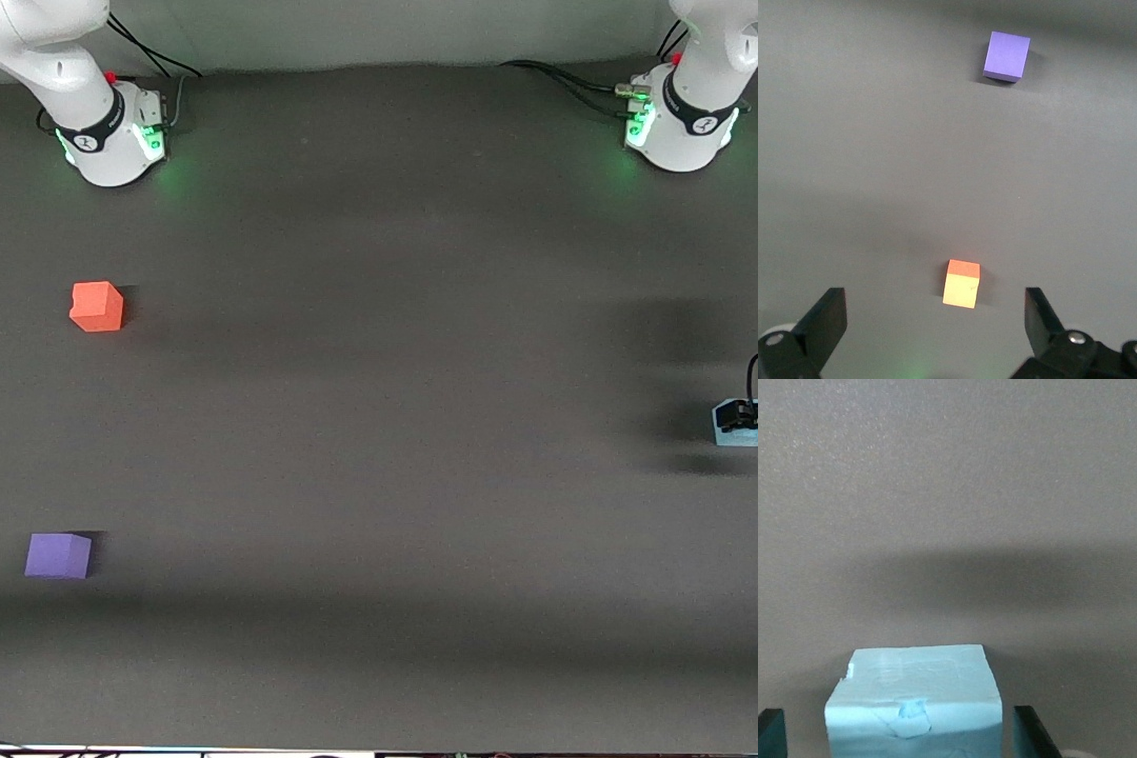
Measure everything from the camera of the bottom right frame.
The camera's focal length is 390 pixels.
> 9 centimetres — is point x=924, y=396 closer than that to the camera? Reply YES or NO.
NO
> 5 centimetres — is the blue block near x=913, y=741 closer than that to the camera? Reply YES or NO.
NO
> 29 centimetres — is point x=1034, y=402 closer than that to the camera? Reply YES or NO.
YES
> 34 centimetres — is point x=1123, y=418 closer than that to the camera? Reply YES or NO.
YES
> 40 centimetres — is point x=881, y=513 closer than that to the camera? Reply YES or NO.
YES
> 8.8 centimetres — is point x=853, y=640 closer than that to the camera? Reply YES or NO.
NO
